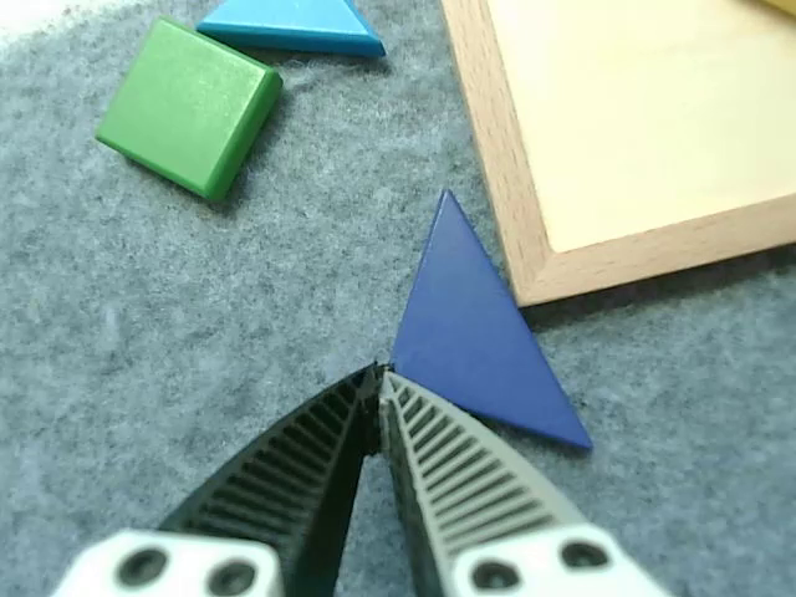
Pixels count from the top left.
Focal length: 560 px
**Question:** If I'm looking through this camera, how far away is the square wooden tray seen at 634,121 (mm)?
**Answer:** 128

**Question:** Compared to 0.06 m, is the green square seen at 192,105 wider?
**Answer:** No.

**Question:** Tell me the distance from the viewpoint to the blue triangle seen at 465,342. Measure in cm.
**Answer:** 12.5

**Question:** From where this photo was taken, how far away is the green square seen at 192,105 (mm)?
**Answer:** 136

